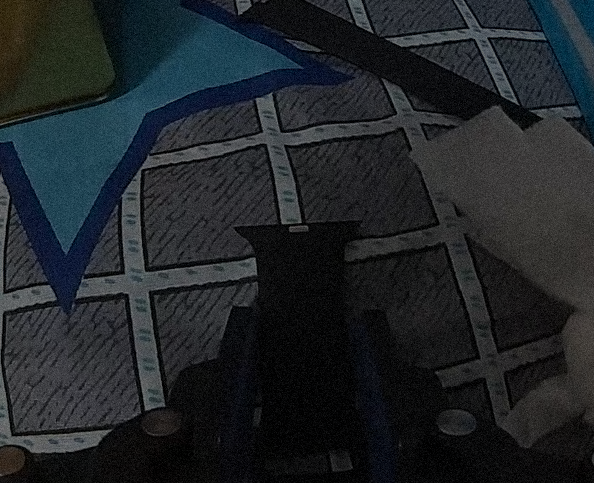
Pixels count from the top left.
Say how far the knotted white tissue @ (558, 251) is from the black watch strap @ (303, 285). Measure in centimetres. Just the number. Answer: 6.5
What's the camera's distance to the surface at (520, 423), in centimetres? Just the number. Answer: 11.6
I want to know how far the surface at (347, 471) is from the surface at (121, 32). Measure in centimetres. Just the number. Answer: 15.9
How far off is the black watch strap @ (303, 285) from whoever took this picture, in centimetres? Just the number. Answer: 12.6
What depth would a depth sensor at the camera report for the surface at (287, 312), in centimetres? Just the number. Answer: 12.2
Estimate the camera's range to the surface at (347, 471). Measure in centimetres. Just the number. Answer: 11.1
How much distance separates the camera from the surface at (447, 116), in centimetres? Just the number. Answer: 15.6
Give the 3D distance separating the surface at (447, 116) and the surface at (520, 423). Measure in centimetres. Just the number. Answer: 9.5
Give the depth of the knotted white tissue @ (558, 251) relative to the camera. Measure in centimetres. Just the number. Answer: 11.8
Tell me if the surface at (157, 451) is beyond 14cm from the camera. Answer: nope
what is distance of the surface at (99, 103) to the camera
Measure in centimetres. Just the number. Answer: 15.5
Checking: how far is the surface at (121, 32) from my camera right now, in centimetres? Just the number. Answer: 16.7
